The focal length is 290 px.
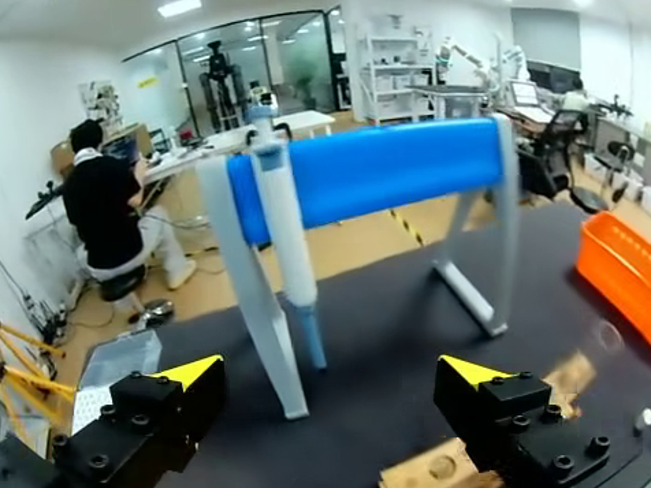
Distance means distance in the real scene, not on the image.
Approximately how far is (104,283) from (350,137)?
159.5cm

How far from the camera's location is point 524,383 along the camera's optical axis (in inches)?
2.51

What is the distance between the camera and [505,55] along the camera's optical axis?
224.7 cm

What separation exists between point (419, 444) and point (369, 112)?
4741 mm

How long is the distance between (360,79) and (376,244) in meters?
3.528

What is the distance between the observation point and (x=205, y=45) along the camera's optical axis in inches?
162.06

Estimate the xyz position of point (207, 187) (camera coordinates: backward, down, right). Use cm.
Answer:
(-19.9, -4.2, -8.7)

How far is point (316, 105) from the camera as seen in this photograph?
5.345 meters

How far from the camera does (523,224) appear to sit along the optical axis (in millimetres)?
530

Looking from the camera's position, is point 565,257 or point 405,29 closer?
point 565,257

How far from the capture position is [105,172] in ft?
3.583

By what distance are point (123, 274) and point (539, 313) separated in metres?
1.663

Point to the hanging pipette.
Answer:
(285, 234)

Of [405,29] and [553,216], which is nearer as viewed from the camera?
[553,216]

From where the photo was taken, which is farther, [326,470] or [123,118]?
[123,118]

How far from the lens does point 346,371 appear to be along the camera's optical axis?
33.9 centimetres

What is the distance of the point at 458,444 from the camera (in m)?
0.173

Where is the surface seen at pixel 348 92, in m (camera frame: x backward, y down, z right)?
(-5.136, -2.981, 0.433)
